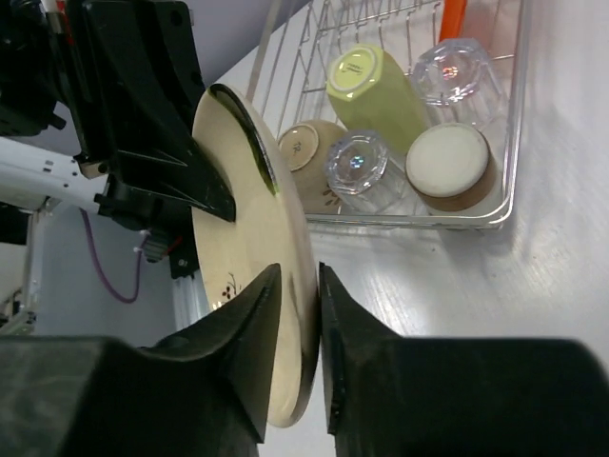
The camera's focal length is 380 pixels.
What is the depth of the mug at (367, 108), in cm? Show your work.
Physical size ≈ 7.2 cm
Edge pixels: (345, 125), (407, 78)
Size in pixels = sqrt((407 - 345)^2 + (125 - 78)^2) = 78 px
Depth = focal length * physical size / size in pixels = 380 * 7.2 / 78 = 35.1 cm
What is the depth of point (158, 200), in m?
0.55
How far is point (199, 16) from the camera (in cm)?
64.6
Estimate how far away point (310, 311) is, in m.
0.13
